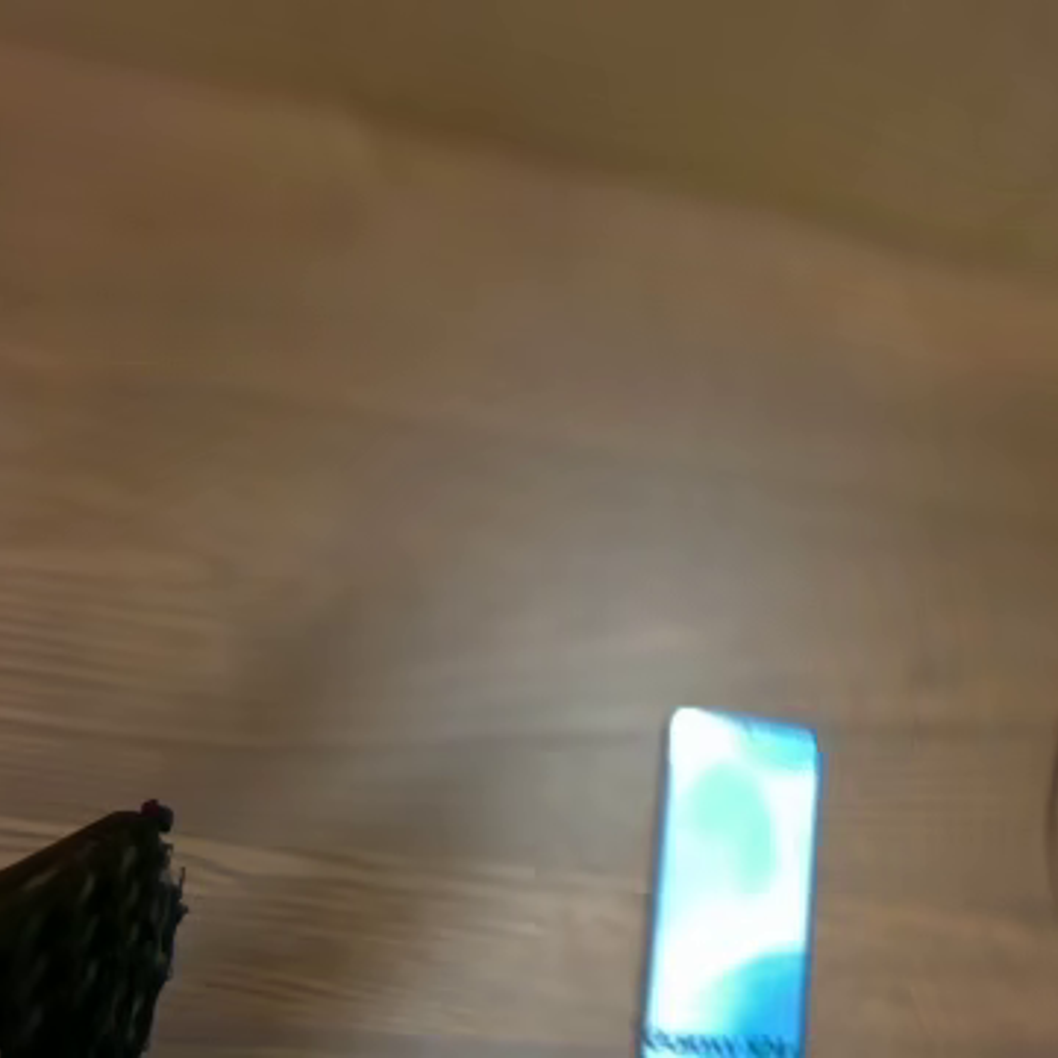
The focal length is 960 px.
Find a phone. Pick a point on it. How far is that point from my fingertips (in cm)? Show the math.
Where the fingertips would meet: at (622, 869), depth: about 9.5 cm
Phone: at (730, 930), depth: about 44.4 cm
Ahead = object depth - fingertip depth = 44.4 - 9.5 = 34.9 cm
Right of the fingertips: about 4.7 cm
Down from the fingertips: about 15.2 cm
Total distance = sqrt(ahead^2 + right^2 + down^2) = sqrt(34.9^2 + 4.7^2 + 15.2^2) = 38.4 cm
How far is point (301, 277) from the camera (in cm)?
48.7
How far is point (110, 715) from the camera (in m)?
0.416
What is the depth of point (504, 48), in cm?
46.5
